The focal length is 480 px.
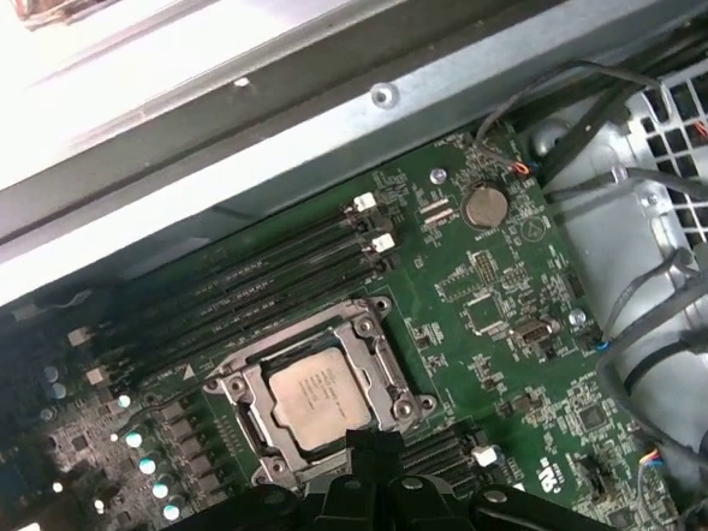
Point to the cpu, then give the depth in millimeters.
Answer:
(319, 397), 236 millimeters

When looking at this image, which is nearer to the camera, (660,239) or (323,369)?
(323,369)

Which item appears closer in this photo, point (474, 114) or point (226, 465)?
point (474, 114)

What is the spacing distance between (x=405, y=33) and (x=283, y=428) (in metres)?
0.200

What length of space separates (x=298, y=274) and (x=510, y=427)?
0.136 meters

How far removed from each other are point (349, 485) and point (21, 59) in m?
0.279

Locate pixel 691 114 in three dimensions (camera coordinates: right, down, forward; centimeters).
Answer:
(15.2, -6.8, 21.5)

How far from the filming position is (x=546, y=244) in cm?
24.5

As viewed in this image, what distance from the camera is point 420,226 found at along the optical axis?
241 mm

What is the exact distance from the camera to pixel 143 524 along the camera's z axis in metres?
0.244

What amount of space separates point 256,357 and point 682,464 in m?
0.243

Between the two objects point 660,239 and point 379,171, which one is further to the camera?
point 660,239

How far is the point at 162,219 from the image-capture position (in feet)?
0.290

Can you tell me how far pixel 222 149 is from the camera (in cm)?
8.8

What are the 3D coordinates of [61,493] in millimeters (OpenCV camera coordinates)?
(-148, 115, 234)

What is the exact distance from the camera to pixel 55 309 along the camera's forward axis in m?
0.218

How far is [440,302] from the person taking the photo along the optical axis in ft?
0.800

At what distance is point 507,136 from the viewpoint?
0.241 meters
